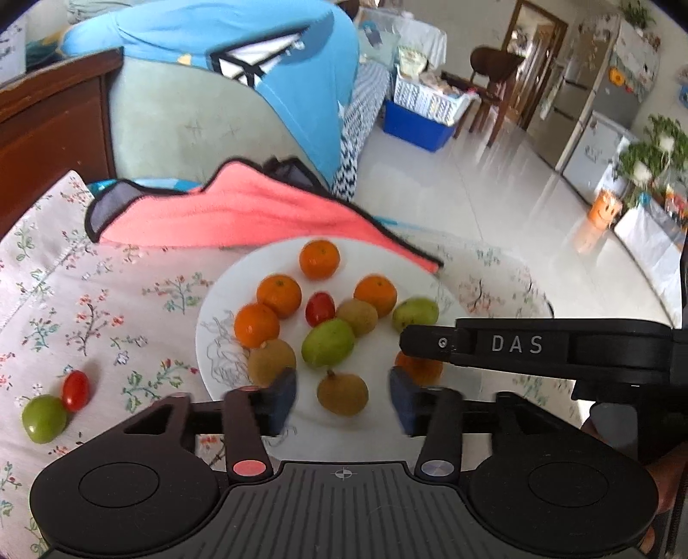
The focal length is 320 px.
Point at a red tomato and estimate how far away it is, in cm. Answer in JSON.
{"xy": [75, 389], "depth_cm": 14.2}
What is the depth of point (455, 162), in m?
1.59
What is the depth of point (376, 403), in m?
0.20
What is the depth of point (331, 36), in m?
0.24
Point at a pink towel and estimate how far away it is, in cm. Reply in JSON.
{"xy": [241, 215], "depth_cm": 27.8}
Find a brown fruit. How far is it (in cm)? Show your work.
Pixel: (343, 394)
Edge pixels: (316, 390), (368, 397)
Span in pixels = √((368 - 316)² + (397 - 390)²) = 52 px
True span ≈ 3.0 cm
Distance = focal length × true span / span in pixels = 320 × 3.0 / 52 = 18.5 cm
